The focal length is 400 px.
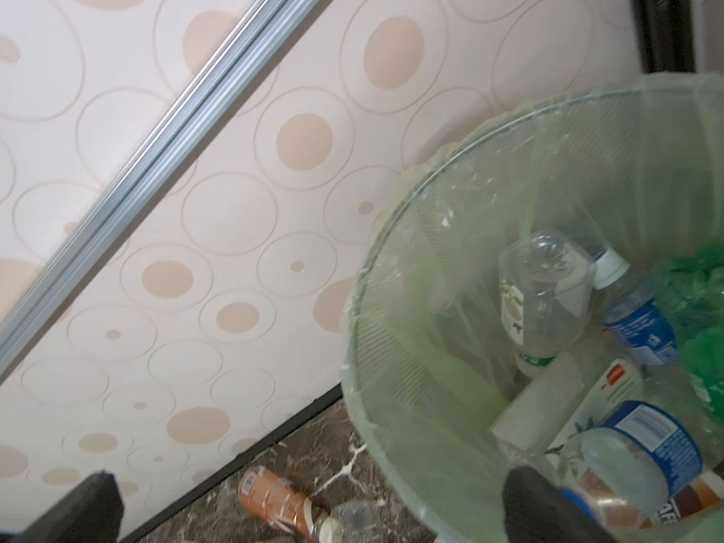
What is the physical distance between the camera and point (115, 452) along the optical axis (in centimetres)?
63.1

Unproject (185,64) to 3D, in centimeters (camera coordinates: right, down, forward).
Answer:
(-14.9, -16.3, 31.5)

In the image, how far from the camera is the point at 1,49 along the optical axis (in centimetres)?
26.4

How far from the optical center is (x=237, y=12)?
1.000 ft

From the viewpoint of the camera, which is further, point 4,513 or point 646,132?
point 4,513

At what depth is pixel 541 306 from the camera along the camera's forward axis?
39.0 centimetres

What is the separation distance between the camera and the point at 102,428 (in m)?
0.58

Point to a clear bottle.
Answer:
[538,293]

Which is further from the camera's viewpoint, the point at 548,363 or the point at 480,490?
the point at 548,363

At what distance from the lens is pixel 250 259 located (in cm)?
47.0

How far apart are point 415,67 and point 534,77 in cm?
13.4

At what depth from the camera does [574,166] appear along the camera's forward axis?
30.8cm

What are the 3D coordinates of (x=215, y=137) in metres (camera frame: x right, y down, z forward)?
(-0.142, -0.120, 0.362)

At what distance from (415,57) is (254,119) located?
16.1cm

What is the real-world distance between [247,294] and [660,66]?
0.51 metres

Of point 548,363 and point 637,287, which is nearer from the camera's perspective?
point 637,287

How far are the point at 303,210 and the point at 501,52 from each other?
24.6 cm

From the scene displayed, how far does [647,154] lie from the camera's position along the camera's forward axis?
277 millimetres
